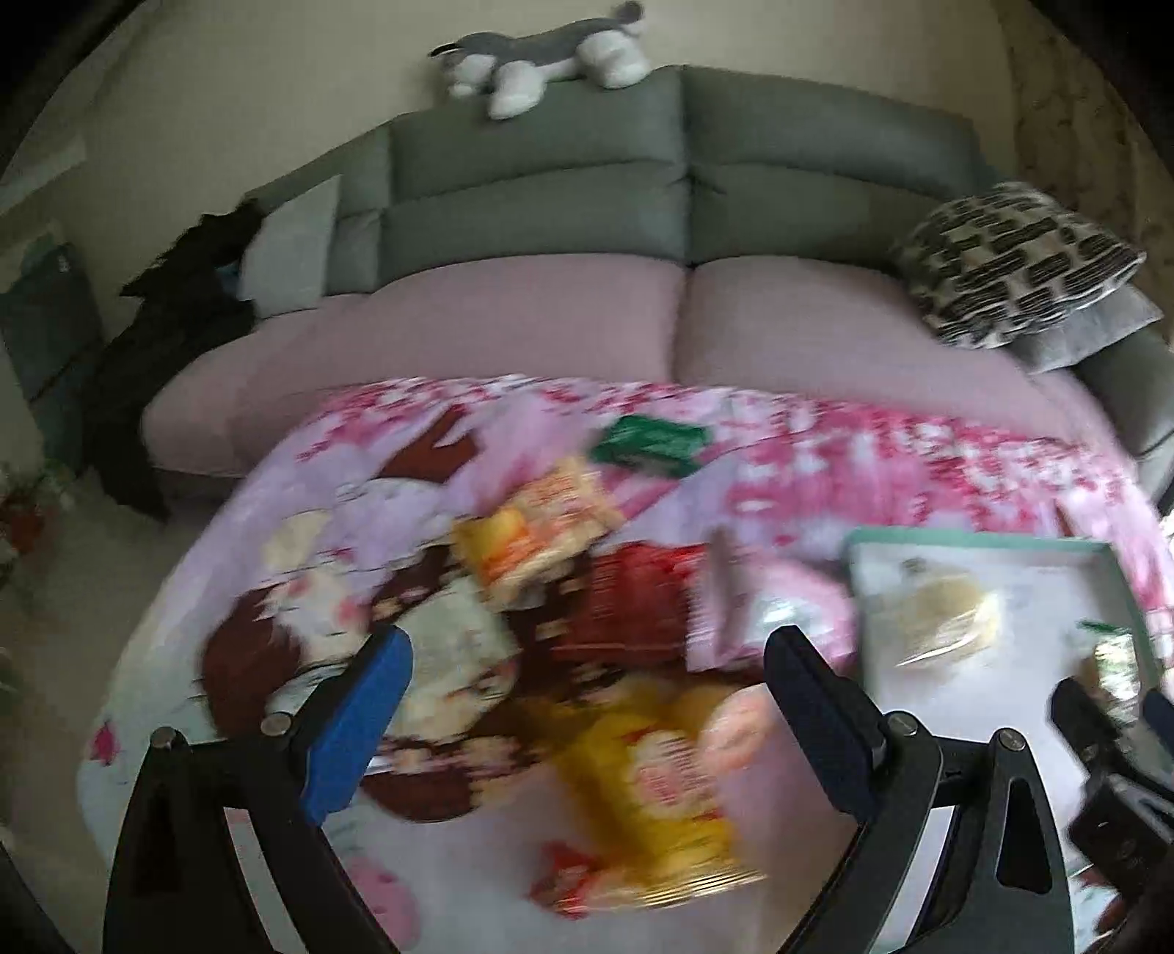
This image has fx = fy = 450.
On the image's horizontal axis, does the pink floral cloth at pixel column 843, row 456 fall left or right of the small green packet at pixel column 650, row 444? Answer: Right.
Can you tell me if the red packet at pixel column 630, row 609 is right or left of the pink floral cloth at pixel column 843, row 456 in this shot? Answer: Left.
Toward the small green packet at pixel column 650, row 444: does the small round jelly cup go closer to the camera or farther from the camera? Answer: Farther.
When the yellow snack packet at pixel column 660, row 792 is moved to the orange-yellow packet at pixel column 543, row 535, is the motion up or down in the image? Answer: Up.
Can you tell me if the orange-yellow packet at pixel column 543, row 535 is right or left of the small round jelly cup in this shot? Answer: Left.
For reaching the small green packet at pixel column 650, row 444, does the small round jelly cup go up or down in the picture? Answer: Up.
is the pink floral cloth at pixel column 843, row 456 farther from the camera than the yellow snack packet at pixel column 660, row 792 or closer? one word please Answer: Farther.
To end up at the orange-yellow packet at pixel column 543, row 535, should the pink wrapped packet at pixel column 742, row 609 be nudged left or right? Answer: Left.
